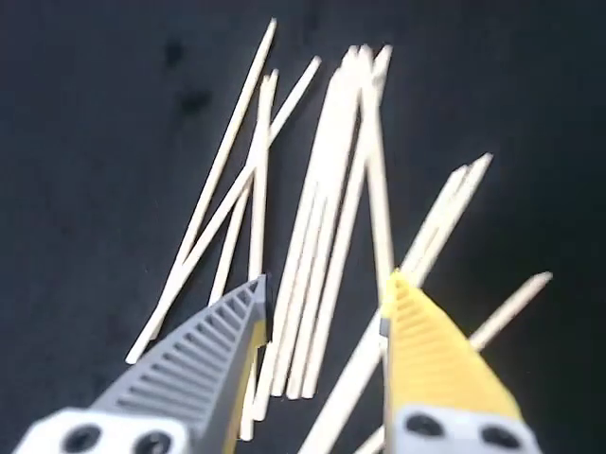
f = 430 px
What's the camera depth reading for the loose wooden chopsticks at (330, 190) (m)? Leave out the unit.
0.229
What's the camera depth reading for the surface at (142, 231) (m)? Leave out the unit.
0.243
What's the camera depth reading for the surface at (364, 120) (m)? Leave out the unit.
0.236
